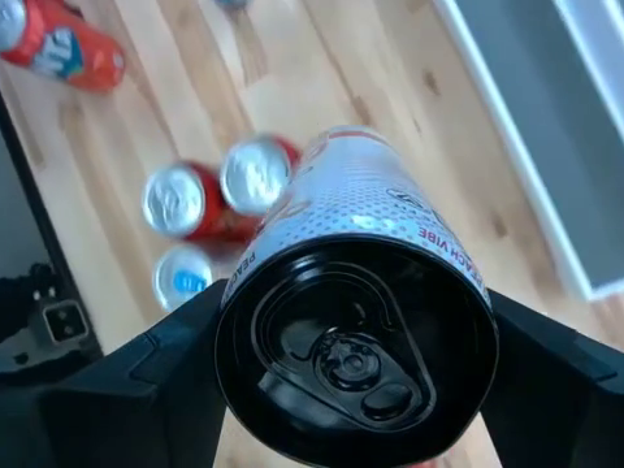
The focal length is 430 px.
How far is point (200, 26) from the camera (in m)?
0.441
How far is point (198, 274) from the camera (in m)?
0.305
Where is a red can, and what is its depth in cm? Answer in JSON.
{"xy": [186, 209], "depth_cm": 31.6}
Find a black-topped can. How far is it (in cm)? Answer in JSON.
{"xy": [358, 343], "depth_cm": 8.2}
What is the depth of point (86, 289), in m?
0.487
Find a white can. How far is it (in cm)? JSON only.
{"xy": [351, 195], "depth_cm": 9.1}
